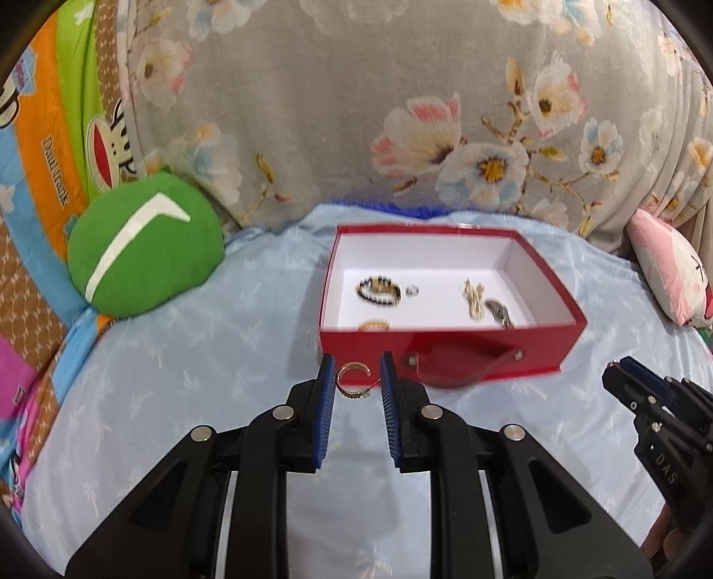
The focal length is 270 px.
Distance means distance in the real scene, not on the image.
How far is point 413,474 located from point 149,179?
27.85 inches

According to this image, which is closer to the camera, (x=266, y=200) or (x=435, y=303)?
(x=435, y=303)

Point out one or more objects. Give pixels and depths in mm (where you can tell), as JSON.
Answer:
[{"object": "small silver ring", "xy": [412, 291]}, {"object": "gold hoop earring", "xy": [352, 382]}, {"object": "red box", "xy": [449, 352], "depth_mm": 267}, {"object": "pink cushion", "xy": [672, 276]}, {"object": "green cushion", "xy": [143, 258], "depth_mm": 389}, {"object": "light blue palm-print cloth", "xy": [201, 356], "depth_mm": 334}]

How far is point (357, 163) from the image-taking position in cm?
50.5

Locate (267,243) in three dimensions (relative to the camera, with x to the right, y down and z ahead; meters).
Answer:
(-0.182, -0.094, 0.537)

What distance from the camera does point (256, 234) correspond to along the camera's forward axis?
589 mm

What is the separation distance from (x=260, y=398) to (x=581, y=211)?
0.805m

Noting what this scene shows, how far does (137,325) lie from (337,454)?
41.5 cm

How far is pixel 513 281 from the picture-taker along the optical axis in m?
0.446

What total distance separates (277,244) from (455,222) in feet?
1.180

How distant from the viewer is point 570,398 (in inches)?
10.03

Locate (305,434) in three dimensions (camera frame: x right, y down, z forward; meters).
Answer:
(-0.015, 0.042, 0.070)

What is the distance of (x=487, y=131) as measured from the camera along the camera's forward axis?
16.88 inches

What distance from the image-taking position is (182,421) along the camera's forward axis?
252mm

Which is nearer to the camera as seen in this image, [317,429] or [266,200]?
[317,429]

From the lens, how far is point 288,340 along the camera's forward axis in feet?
1.195

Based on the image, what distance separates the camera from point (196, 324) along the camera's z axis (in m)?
0.384

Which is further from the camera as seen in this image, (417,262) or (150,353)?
(417,262)
